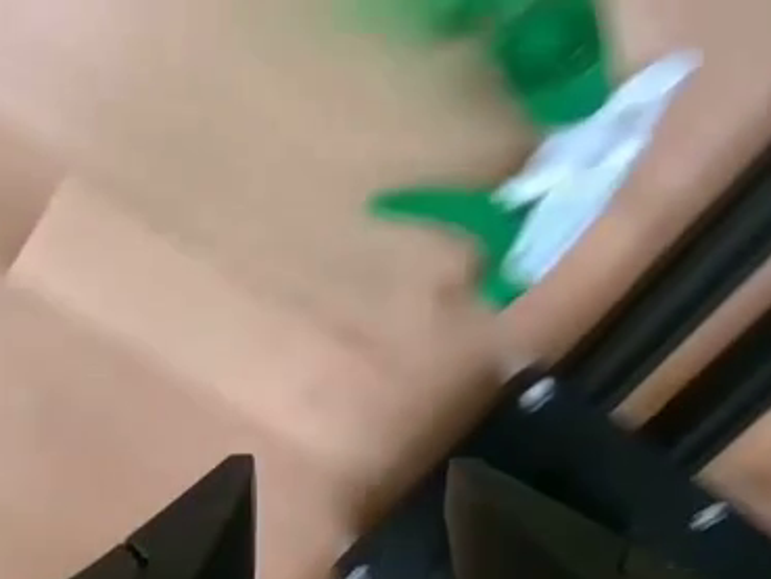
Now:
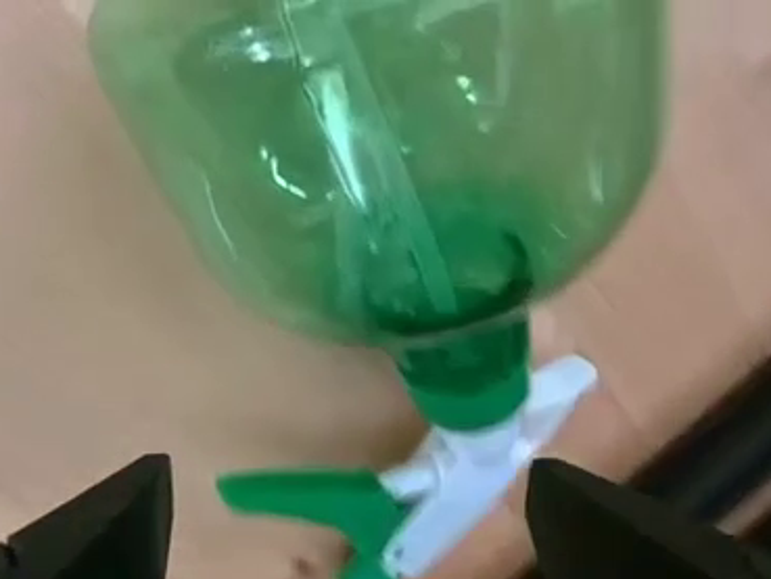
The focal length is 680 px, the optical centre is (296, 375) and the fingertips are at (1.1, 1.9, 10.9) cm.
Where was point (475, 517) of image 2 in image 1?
[586, 219]
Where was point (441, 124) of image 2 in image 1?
out of view
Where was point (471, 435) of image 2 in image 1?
[571, 131]
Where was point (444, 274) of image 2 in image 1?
out of view
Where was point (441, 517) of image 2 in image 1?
[556, 219]
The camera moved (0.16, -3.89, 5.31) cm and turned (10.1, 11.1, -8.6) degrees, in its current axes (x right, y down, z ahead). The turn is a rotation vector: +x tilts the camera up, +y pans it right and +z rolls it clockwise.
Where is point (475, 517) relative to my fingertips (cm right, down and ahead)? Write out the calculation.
Same point in image 1: (586, 219)
Lens distortion: small
Without the rotation = (586, 219) rotated by (-10.1, -11.1, 8.6) degrees = (446, 379)
Parallax in y = 379 − 517 = -138 px
Pixels from centre = 379 − 375 = 4 px
Depth = (focal length × move down − pixels from centre × move ahead) ÷ parallax = (680 × (-3.89) − 4 × 5.31) ÷ (-138) = (-2645.2 − 21.24) ÷ (-138) = -2666.44 ÷ (-138) = 19.3 cm
Right of the camera = (x − centre x) × depth ÷ focal length = (475 − 296) × 19.3 ÷ 680 = 5.1 cm
Down from the camera = (y − centre y) × depth ÷ focal length = (517 − 375) × 19.3 ÷ 680 = 4.0 cm
Offset = (right, down, depth) − fingertips = (5.1, 4.0, 19.3) − (1.1, 1.9, 10.9) = (4.0, 2.1, 8.4) cm
Would the fingertips close on that exact spot? no
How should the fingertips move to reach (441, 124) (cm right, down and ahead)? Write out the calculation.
Same point in image 1: out of view, so can't triangulate
Depth ≈ 15.0 cm
Right of the camera = (x − centre x) × depth ÷ focal length = (441 − 296) × 15.0 ÷ 680 = 3.2 cm
Down from the camera = (y − centre y) × depth ÷ focal length = (124 − 375) × 15.0 ÷ 680 = -5.5 cm
Offset = (right, down, depth) − fingertips = (3.2, -5.5, 15.0) − (1.1, 1.9, 10.9) = (2.1, -7.4, 4.1) cm
Would the fingertips close on that exact spot? no
